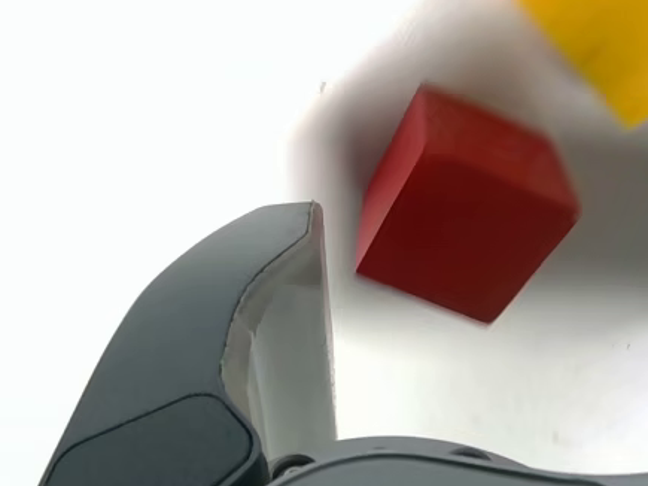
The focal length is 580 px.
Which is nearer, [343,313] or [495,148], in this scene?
[495,148]

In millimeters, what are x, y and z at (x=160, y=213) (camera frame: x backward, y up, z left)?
(-194, 10, 55)

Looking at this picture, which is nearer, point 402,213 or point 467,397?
point 402,213

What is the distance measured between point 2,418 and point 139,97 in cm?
19.4

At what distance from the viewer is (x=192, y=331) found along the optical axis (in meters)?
0.086

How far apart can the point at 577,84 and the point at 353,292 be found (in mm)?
95

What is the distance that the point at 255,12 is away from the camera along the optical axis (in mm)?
153

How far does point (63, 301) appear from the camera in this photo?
224 millimetres

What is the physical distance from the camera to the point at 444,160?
5.03 inches

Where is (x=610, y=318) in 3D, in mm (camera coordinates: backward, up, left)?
(-195, -25, -96)

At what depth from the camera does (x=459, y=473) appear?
0.195 ft

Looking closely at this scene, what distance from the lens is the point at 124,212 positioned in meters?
0.195

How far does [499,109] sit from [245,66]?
0.071 metres

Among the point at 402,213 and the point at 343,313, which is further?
the point at 343,313

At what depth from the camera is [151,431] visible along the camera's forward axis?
7.2cm

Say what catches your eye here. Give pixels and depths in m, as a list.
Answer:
- red cube (469,207): 0.133 m

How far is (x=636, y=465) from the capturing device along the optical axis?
23.7 cm

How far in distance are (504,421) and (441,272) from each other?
0.116m
